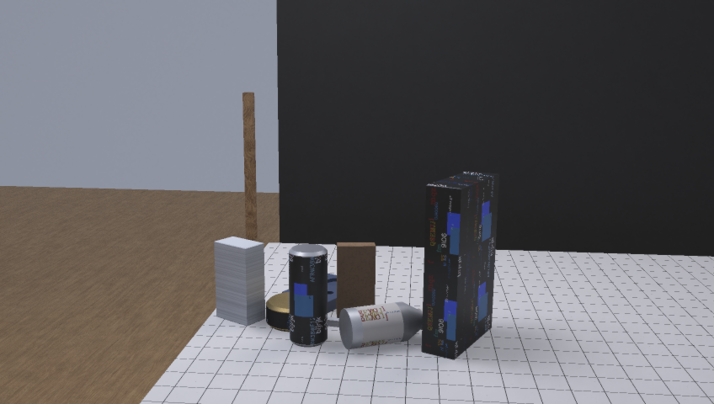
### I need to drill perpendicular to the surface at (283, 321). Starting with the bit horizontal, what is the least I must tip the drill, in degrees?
0 degrees.

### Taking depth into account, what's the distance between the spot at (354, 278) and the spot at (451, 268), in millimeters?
199 mm.

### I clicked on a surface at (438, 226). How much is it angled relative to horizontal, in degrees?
90 degrees.

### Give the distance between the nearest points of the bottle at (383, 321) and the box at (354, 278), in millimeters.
62 mm.

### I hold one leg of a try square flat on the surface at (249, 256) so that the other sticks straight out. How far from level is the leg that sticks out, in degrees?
0 degrees.

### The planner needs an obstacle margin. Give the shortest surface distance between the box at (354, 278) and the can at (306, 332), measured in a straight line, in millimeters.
65 mm.

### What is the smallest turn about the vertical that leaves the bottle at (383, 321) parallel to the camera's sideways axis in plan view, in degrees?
21 degrees.

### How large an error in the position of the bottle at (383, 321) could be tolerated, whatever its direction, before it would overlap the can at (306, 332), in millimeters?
16 mm.

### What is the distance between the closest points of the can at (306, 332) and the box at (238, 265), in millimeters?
79 mm.

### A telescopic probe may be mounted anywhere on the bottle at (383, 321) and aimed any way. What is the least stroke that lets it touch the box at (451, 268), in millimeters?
6 mm.

